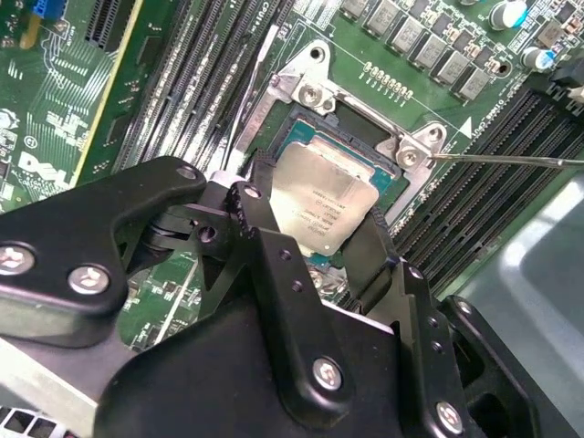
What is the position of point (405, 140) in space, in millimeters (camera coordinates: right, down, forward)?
(46, -30, 143)

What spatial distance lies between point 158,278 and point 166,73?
0.098m

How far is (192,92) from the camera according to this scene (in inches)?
5.40

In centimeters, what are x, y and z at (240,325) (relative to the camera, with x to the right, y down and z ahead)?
(-1.0, 2.2, 7.4)

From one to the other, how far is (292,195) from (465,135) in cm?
7.4

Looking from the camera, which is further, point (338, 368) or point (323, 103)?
point (323, 103)

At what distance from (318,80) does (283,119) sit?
2.0 cm

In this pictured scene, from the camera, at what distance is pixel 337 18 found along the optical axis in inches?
5.00

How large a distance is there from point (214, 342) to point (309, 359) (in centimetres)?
1.8

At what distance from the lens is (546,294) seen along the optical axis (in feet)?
0.474

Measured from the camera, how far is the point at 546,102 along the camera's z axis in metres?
0.137

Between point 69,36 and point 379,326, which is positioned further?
point 69,36

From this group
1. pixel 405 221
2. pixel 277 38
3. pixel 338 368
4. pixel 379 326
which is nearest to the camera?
pixel 338 368

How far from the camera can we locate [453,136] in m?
0.146

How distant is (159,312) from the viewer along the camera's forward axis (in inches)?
7.46

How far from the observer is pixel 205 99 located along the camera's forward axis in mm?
138

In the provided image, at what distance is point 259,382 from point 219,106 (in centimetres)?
10.7

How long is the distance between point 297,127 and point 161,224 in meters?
0.064

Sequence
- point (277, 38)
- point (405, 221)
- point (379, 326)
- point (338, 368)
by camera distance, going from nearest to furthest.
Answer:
point (338, 368), point (379, 326), point (277, 38), point (405, 221)

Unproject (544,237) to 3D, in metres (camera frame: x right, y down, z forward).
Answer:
(0.113, 0.009, 0.159)

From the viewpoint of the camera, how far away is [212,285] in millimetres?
107

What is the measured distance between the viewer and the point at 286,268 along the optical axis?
84mm

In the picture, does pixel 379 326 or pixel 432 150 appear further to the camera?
pixel 432 150
